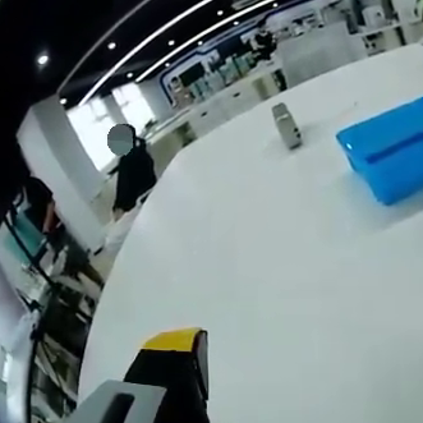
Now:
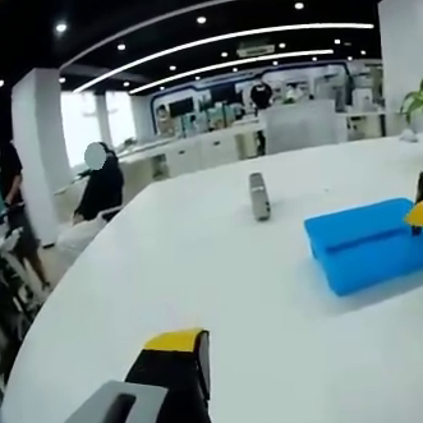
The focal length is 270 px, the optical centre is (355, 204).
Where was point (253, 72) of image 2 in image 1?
[255, 19]
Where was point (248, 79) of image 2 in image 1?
[252, 28]
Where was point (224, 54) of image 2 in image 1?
[219, 12]
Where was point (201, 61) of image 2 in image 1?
[198, 27]
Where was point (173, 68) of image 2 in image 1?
[172, 42]
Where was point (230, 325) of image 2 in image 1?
[277, 260]
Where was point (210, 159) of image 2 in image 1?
[233, 110]
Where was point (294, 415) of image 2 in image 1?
[355, 348]
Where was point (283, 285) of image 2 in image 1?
[326, 206]
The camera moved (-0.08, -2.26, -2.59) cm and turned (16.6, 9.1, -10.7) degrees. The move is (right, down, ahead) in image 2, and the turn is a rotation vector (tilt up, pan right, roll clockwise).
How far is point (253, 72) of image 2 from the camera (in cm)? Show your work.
Match in image 1: (255, 19)
Lens distortion: too large to triangulate
Depth: about 463.3 cm
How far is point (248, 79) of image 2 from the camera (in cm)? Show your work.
Match in image 1: (252, 28)
Lens distortion: too large to triangulate
Depth: about 462.3 cm
